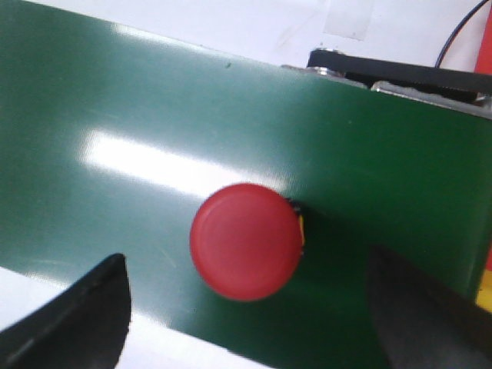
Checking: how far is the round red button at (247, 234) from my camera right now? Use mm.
117
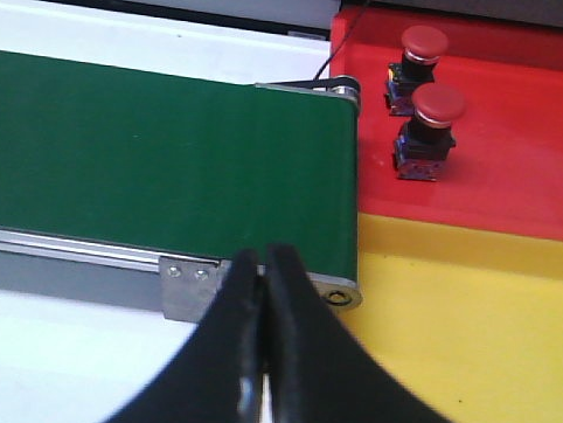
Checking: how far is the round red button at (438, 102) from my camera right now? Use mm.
414
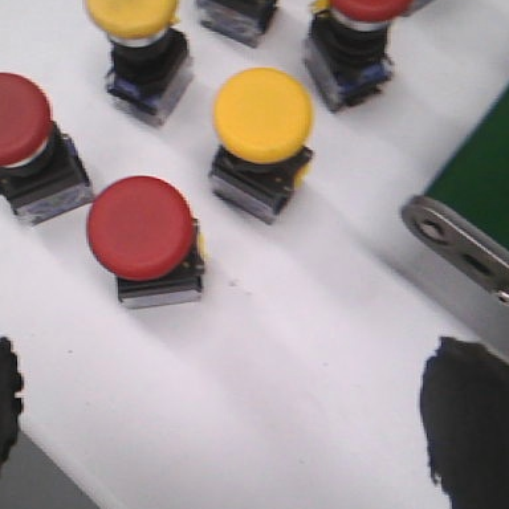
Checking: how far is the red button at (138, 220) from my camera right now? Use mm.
228
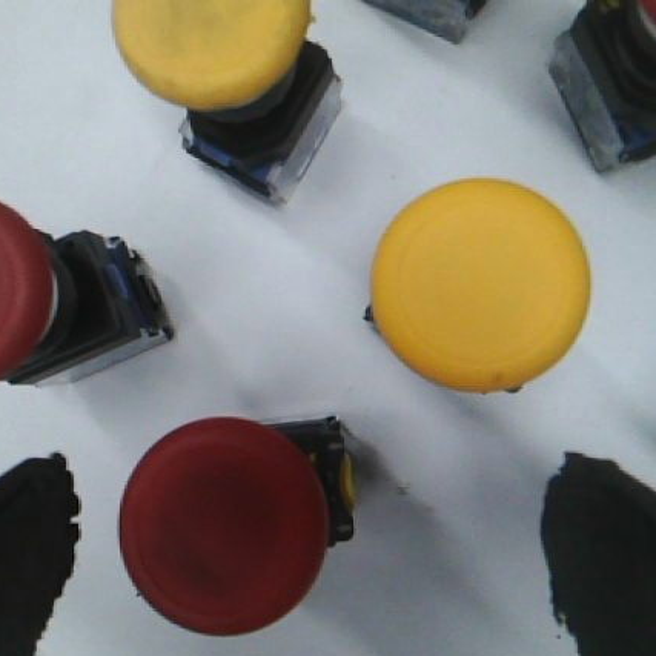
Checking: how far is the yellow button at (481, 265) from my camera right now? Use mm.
131
